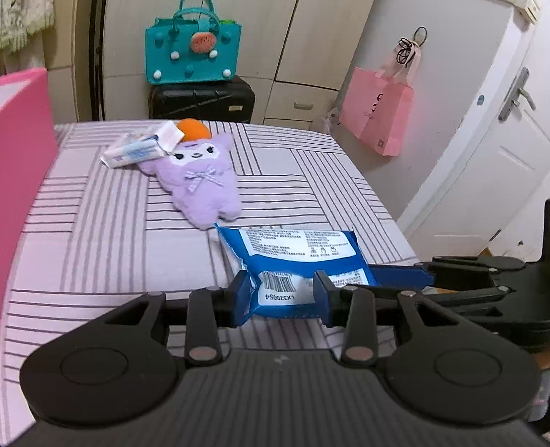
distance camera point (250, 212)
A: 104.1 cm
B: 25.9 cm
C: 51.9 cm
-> B
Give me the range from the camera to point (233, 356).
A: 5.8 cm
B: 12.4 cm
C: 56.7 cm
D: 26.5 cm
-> A
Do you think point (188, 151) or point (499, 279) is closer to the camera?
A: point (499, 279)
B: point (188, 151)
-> A
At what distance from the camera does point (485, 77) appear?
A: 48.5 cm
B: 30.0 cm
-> A
